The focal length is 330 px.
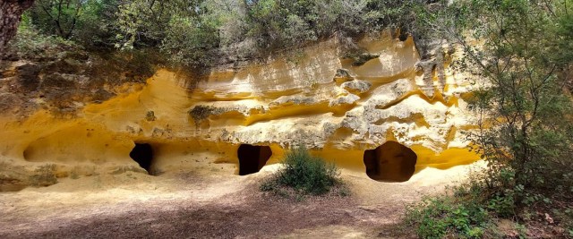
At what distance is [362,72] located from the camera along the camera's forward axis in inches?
402

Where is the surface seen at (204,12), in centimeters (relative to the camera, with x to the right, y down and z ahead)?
(-293, -385, 1183)

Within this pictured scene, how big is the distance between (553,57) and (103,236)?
23.5 ft

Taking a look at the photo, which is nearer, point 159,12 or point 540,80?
point 540,80

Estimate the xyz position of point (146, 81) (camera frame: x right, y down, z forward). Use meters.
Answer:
(-4.23, -1.16, 9.96)

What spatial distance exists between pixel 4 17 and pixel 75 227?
375 cm

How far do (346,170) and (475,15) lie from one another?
5.60 metres

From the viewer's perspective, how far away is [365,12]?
10.5m

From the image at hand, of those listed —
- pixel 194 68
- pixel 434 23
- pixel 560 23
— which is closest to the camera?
pixel 560 23

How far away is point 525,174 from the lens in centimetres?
490

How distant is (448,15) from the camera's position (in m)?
5.64

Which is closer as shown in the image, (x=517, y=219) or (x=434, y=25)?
(x=517, y=219)

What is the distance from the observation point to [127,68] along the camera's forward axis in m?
9.51

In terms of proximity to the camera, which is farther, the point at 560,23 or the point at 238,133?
the point at 238,133

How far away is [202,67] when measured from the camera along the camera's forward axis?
11.4 m

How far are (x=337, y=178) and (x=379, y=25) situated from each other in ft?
16.1

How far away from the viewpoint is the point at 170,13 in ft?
32.1

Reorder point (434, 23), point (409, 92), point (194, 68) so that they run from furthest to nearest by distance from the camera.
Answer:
point (194, 68)
point (409, 92)
point (434, 23)

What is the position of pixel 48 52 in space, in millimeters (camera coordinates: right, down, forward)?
(-5882, -1662, 8172)

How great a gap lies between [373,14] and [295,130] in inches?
165

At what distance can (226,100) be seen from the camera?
37.3ft

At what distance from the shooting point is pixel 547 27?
4785 millimetres

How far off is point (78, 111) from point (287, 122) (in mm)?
5786
